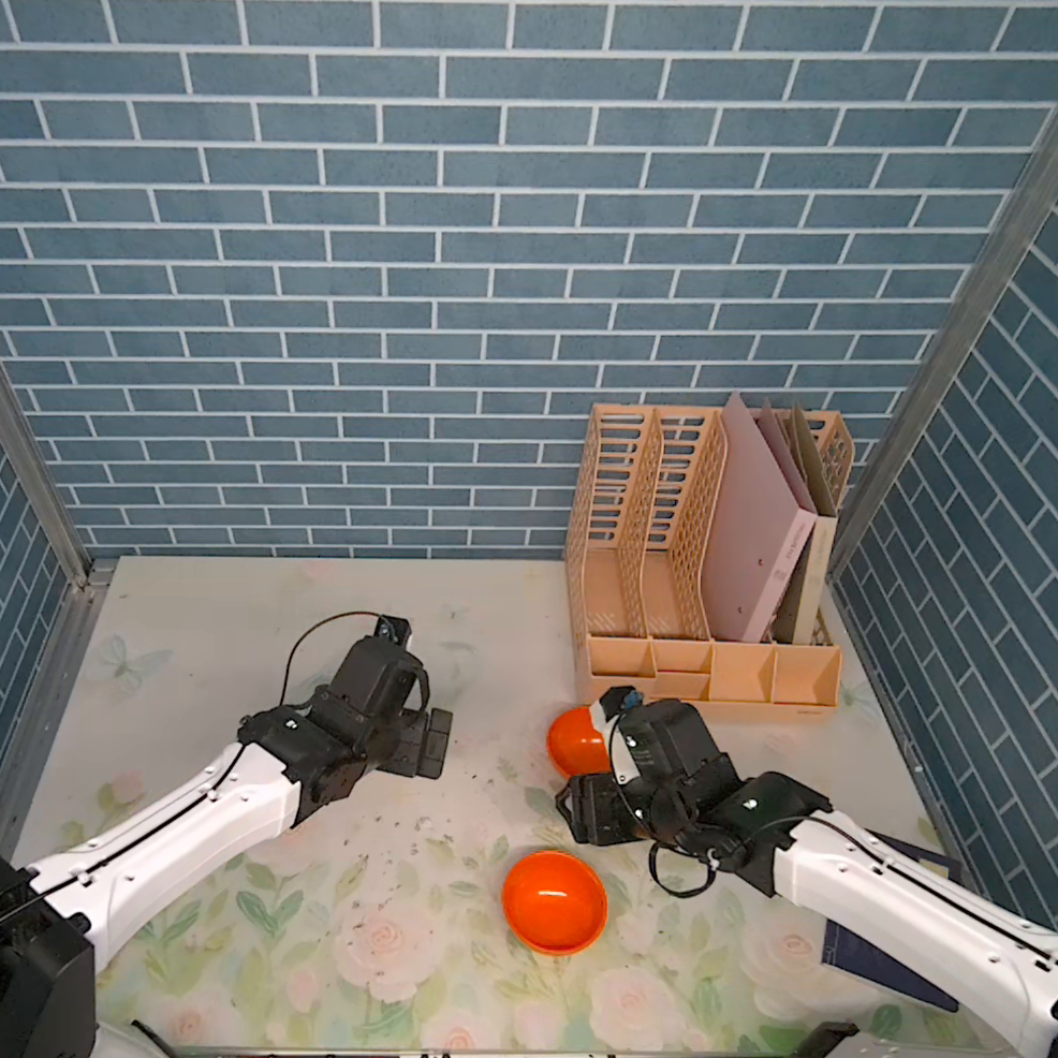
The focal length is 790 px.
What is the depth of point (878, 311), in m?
0.959
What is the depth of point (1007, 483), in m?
0.908
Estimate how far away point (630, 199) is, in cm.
85.6
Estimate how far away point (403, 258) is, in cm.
90.3
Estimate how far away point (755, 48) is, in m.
0.753
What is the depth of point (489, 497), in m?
1.164
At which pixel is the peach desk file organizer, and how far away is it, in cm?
(836, 443), 104.5 cm
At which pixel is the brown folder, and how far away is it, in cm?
(799, 620), 98.8 cm
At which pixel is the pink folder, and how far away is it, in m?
(766, 525), 0.895 m
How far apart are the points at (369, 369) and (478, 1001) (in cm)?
75.7
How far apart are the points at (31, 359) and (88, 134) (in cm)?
29.6
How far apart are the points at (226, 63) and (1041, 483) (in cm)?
94.7
